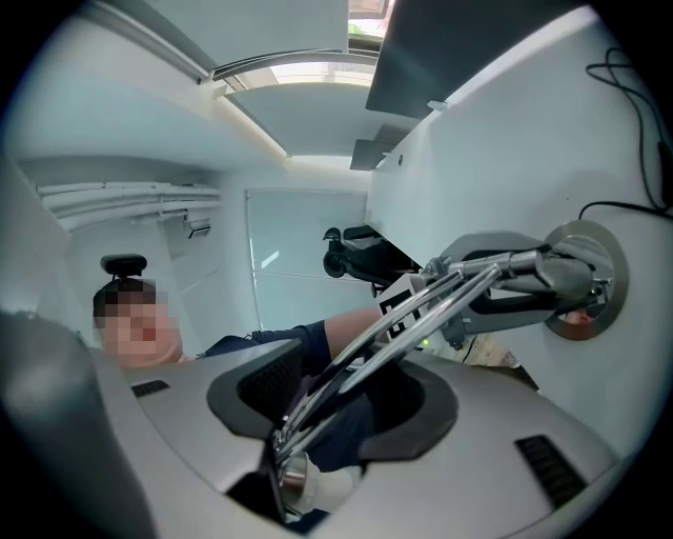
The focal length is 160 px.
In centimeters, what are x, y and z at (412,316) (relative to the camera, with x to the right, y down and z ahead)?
(9.0, 5.9, 17.0)

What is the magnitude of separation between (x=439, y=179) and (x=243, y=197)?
2.308m

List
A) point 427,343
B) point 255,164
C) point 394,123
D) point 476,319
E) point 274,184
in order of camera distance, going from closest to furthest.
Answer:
point 476,319
point 427,343
point 394,123
point 255,164
point 274,184

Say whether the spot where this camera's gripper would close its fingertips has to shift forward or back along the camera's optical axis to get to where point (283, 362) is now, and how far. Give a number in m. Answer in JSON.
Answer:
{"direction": "back", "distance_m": 0.029}

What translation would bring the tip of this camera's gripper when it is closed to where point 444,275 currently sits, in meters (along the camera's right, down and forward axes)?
(0.128, -0.043, 0.050)

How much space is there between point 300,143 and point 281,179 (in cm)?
64.7

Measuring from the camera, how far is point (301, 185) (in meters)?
1.893

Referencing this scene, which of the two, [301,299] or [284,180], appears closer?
[284,180]

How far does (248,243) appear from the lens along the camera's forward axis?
2185mm

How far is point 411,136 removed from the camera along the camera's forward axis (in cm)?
63.3

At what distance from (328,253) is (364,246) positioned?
1.551ft

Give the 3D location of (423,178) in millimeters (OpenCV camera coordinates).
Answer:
(368, -367, 568)

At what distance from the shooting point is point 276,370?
0.239 ft

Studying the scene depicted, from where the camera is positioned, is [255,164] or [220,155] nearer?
[220,155]

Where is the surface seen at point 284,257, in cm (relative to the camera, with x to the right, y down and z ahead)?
(-74.0, -12.7, 225.8)

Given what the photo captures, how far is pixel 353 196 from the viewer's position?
1.922m

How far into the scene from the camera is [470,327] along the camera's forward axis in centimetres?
13.1

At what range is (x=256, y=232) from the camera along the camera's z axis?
2137 millimetres

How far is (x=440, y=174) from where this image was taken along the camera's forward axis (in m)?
0.448

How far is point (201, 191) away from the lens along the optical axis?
156.2cm

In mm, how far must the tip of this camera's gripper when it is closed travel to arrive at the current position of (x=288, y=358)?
31

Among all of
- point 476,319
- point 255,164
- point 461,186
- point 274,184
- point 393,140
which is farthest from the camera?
point 274,184

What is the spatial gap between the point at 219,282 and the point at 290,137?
251.2 centimetres

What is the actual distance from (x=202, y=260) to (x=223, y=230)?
74.8 cm

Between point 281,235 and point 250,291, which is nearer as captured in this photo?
point 281,235

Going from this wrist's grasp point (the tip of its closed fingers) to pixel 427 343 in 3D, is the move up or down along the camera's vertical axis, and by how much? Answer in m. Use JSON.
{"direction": "down", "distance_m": 0.033}

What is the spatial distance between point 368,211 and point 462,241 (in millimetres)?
1745
